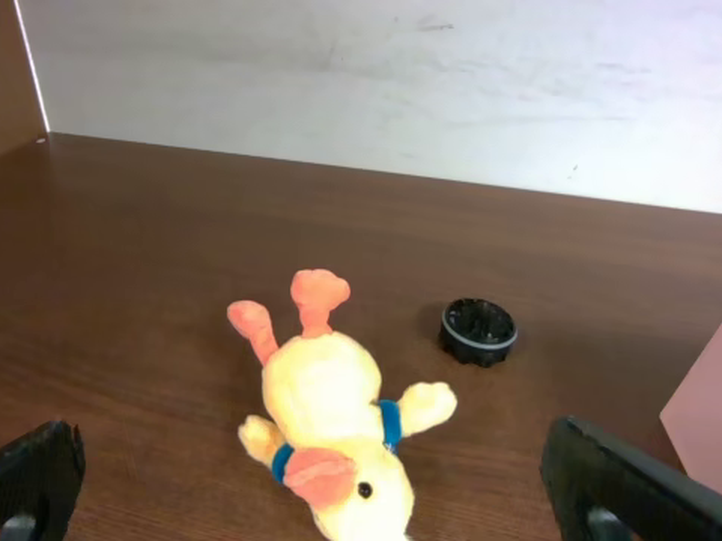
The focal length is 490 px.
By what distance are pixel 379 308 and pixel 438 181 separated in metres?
0.272

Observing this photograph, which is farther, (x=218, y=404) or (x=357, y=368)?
(x=218, y=404)

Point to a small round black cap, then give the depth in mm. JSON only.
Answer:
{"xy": [480, 329], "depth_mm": 364}

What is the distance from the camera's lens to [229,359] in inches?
13.24

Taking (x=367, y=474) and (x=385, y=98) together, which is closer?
(x=367, y=474)

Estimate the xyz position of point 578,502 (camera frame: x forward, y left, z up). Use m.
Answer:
(0.088, -0.037, -0.040)

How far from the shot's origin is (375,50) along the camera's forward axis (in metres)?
0.554

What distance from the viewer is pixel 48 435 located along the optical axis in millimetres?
80

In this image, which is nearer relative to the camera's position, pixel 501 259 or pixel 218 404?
pixel 218 404

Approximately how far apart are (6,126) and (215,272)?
429 mm

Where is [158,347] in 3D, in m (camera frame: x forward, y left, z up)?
(0.339, 0.146, -0.056)

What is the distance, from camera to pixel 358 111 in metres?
0.594

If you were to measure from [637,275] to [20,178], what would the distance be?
671mm

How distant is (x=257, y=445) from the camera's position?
0.253m

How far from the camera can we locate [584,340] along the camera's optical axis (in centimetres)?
38.9

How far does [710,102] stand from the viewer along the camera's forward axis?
53.7cm

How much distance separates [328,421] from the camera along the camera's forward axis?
0.242 m

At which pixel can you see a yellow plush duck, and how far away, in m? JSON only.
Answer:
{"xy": [330, 429], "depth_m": 0.240}

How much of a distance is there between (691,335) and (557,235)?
0.160 metres
